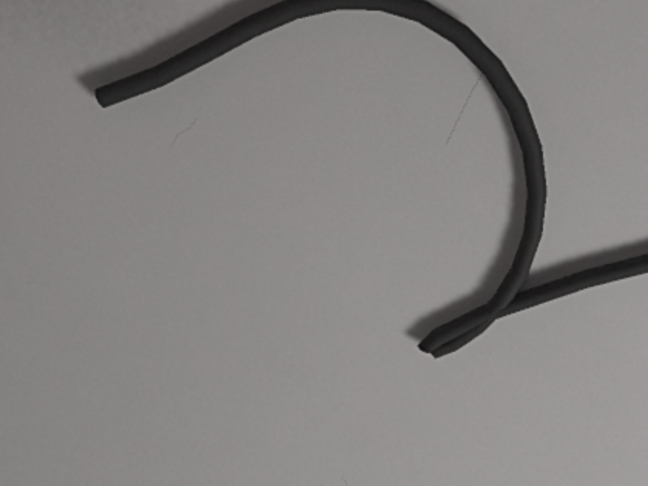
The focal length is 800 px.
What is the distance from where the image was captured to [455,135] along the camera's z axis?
0.682 feet

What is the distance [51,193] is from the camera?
8.87 inches

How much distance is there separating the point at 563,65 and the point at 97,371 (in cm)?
16.1

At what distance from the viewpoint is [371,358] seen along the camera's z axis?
0.781 ft

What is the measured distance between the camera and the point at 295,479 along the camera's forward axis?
0.853 feet

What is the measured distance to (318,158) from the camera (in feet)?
0.70

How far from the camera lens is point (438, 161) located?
211mm

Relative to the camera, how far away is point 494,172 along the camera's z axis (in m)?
0.21

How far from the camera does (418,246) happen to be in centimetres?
22.1

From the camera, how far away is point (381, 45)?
200mm

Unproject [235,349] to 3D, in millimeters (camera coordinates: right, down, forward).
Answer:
(-27, 32, 241)

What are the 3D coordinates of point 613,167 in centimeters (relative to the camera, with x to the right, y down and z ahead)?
(7.5, -1.9, 20.7)

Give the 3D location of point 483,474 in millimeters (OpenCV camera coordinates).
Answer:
(52, 75, 252)
